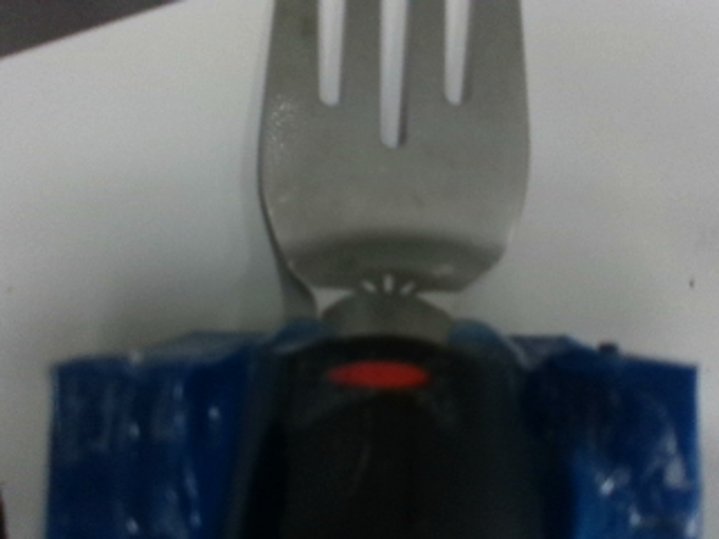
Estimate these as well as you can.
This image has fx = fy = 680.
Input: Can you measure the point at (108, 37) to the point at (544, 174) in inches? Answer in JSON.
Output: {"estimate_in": 3.1}
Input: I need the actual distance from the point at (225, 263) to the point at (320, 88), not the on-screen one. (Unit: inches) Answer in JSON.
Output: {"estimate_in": 1.2}
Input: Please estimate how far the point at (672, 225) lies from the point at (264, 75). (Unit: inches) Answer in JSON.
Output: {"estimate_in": 2.8}
